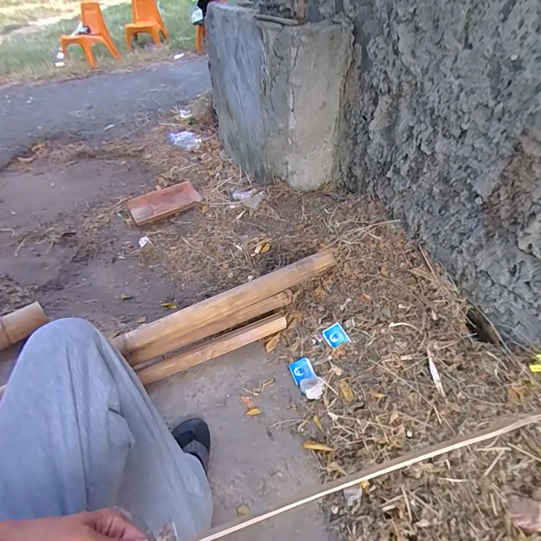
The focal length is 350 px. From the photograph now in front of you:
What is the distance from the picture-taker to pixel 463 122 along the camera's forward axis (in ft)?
2.86

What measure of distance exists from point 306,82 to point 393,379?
921mm

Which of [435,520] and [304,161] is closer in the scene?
[435,520]

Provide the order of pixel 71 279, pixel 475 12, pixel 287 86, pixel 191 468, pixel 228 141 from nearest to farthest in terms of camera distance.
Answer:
pixel 191 468
pixel 475 12
pixel 287 86
pixel 71 279
pixel 228 141

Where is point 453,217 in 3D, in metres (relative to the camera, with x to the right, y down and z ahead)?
(0.522, -0.151, 0.991)

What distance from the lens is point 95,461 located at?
0.43m

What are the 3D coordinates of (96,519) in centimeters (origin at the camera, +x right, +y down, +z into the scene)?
(-17.1, 24.4, 34.2)

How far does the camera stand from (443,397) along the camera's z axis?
0.83 meters

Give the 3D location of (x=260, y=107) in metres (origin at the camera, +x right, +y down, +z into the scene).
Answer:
(-0.036, -0.591, 1.258)

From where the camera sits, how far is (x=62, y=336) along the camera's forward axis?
1.612 feet

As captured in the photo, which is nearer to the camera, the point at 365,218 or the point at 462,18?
the point at 462,18

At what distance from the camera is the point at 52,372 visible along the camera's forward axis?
1.527ft

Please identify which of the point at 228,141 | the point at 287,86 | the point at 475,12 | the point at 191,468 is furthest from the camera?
the point at 228,141

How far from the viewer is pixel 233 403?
0.88 m

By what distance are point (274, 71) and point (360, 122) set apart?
1.076 feet

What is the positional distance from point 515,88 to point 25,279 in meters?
1.51

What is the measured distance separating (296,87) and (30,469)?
44.43 inches

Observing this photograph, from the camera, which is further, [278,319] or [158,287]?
[158,287]

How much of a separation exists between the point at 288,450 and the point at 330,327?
0.34 m

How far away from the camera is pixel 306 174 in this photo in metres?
1.35

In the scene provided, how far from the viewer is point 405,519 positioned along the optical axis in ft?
2.22

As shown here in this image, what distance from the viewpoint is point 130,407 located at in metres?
0.55

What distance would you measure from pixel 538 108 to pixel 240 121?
107.5 cm
